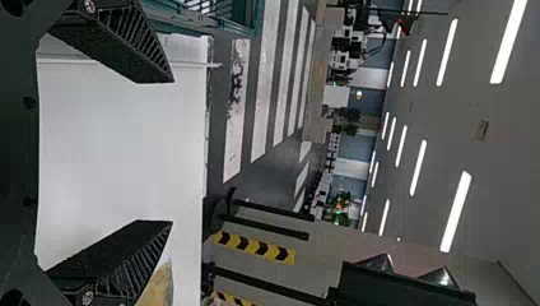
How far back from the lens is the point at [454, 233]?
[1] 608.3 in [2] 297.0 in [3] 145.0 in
3

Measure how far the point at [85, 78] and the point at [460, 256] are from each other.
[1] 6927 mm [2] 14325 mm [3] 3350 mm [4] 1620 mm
3

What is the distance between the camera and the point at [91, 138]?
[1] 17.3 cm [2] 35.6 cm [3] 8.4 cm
2

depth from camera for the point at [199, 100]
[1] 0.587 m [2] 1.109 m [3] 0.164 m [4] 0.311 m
1

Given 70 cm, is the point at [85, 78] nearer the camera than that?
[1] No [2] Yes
2

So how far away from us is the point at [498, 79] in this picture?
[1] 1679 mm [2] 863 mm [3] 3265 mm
3

